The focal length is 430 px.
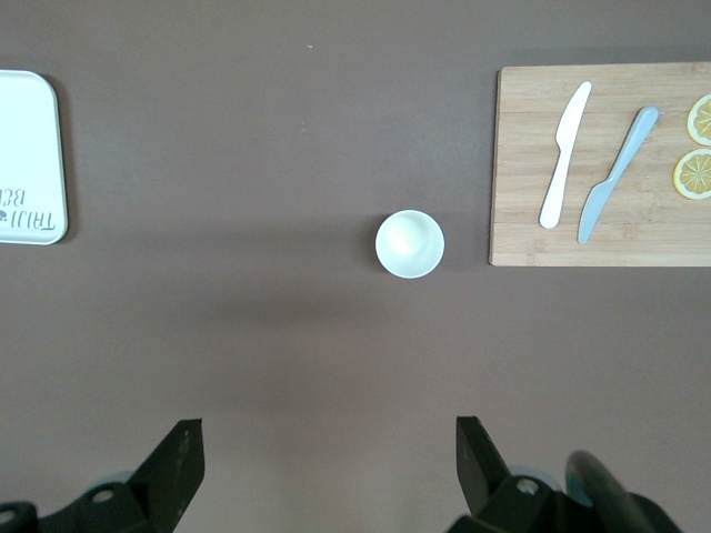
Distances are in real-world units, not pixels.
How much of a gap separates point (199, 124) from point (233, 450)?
1.514ft

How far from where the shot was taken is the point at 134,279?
23.26 inches

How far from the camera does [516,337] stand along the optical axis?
22.75 inches

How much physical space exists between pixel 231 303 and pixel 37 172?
308 millimetres

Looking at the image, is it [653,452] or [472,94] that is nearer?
[472,94]

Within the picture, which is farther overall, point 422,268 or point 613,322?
point 613,322

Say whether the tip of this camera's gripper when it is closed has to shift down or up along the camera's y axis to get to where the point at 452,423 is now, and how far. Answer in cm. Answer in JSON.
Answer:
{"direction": "down", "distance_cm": 16.0}

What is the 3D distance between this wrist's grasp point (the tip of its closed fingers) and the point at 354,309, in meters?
0.419

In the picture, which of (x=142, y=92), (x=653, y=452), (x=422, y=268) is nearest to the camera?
(x=422, y=268)

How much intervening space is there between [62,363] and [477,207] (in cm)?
62.7

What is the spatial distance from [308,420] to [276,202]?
1.023 ft

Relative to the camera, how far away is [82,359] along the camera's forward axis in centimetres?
61.9

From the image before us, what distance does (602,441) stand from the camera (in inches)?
23.60

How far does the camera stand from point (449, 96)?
0.524 metres

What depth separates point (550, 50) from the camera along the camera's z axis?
19.97 inches

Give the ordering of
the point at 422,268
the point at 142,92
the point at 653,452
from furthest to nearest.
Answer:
1. the point at 653,452
2. the point at 142,92
3. the point at 422,268

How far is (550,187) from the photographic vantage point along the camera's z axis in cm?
52.7

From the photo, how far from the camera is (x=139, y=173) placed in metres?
0.563

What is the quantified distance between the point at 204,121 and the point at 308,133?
134mm

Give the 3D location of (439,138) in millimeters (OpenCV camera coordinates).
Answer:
(101, -162, 534)

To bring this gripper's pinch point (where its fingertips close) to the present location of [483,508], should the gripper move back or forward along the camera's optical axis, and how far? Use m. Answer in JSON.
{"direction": "back", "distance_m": 0.066}

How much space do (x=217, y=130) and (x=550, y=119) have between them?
41.3 centimetres

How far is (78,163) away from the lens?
56.4cm

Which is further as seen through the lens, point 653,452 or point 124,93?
point 653,452

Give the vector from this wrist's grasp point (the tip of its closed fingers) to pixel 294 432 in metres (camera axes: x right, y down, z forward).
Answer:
(-0.081, 0.179, 0.459)

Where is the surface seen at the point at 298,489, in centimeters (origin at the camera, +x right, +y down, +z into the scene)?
(-8.9, 33.1, 64.0)

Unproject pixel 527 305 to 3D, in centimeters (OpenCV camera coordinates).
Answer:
(22.4, 5.0, 56.9)
